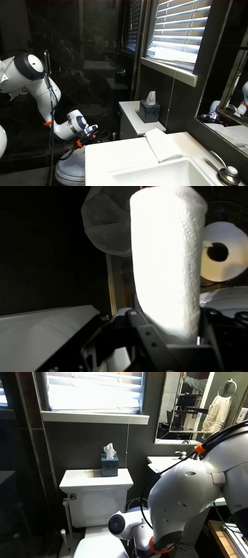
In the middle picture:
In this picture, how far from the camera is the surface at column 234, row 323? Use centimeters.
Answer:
around 11.7 centimeters
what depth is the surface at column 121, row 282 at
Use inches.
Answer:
around 36.7 inches
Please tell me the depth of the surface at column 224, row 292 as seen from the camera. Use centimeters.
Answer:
around 35.3 centimeters
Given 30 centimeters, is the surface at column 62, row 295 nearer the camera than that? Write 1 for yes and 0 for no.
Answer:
0
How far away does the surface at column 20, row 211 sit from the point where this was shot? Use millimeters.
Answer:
around 553 millimeters
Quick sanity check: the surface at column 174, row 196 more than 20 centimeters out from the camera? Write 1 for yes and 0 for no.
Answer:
0
